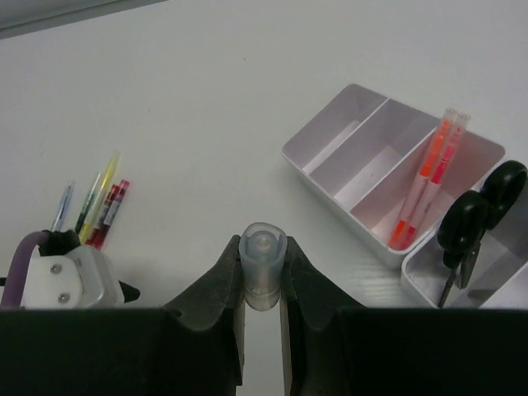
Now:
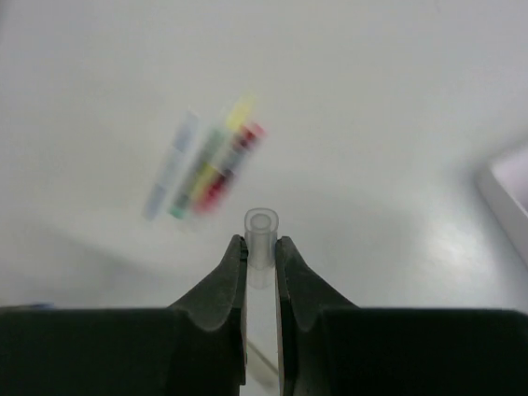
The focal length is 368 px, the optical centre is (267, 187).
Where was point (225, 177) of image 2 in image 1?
[99, 229]
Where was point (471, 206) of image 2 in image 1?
[297, 197]
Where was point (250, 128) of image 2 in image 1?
[118, 184]
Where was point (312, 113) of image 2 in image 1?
[166, 158]
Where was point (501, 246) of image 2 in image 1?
[326, 221]
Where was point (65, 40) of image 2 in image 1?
out of view
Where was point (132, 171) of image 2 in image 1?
hidden
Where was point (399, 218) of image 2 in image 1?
[245, 222]
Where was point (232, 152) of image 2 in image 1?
[104, 207]
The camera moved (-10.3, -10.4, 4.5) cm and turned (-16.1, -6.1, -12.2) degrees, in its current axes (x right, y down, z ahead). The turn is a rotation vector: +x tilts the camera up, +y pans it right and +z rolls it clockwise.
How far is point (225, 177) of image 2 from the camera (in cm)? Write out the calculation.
Match in image 1: (99, 229)
Lens distortion: small
Corrected for the turn = (99, 229) rotated by (16.1, 6.1, 12.2) degrees = (147, 94)
Disparity in y = 94 - 177 = -83 px
Pixels from centre = 94 - 187 = -93 px
Depth = (focal length · move down - pixels from centre · move ahead) / disparity = (368 · (-10.4) - (-93) · 4.5) / (-83) = (-3827.2 - (-418.5)) / (-83) = -3408.7 / (-83) = 41.1 cm
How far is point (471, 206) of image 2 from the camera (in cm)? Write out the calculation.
Match in image 1: (297, 197)
Lens distortion: small
Corrected for the turn = (297, 197) rotated by (16.1, 6.1, 12.2) degrees = (347, 102)
Disparity in x = 347 - 471 = -124 px
Pixels from centre = 347 - 267 = 80 px
Depth = (focal length · move right - pixels from centre · move ahead) / disparity = (368 · (-10.3) - 80 · 4.5) / (-124) = (-3790.4 - 360) / (-124) = -4150.4 / (-124) = 33.5 cm
